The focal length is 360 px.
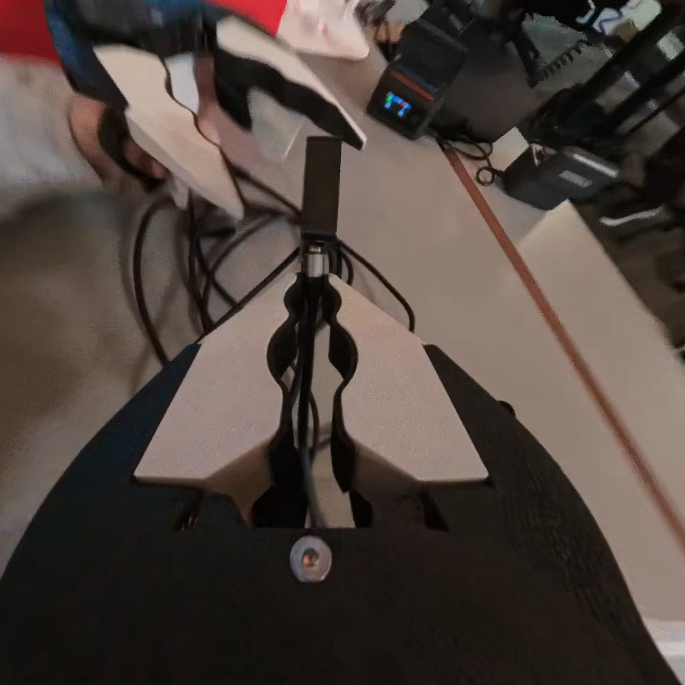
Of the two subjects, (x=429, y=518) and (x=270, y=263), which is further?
(x=270, y=263)

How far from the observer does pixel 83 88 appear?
0.137 m

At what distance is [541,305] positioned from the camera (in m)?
0.418

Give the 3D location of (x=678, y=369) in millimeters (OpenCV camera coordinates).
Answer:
(398, 26, 472)

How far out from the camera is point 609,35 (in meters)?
2.808

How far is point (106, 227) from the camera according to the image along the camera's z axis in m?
0.256

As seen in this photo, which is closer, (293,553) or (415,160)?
(293,553)

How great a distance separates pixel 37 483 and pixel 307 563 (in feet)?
0.734

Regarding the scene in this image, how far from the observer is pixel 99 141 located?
0.173 metres

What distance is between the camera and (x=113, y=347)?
0.766 ft

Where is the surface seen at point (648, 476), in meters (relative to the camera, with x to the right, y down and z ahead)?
(0.294, 0.125, 0.391)

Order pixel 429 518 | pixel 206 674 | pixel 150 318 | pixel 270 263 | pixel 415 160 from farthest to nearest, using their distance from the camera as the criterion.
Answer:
pixel 415 160, pixel 270 263, pixel 150 318, pixel 429 518, pixel 206 674

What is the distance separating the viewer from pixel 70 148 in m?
0.197

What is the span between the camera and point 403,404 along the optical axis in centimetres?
8.2

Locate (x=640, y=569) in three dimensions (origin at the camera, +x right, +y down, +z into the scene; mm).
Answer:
(249, 188, 349)

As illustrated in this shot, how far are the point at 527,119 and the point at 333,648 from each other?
2.453 meters

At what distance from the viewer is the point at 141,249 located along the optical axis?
251mm

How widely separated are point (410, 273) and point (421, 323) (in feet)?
0.175

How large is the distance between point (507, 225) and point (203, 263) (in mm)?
364

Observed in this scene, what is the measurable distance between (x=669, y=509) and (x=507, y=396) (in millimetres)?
192

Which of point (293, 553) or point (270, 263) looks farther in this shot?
point (270, 263)

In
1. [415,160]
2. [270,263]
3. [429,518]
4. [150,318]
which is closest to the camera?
[429,518]

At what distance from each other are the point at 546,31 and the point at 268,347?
354.0 centimetres
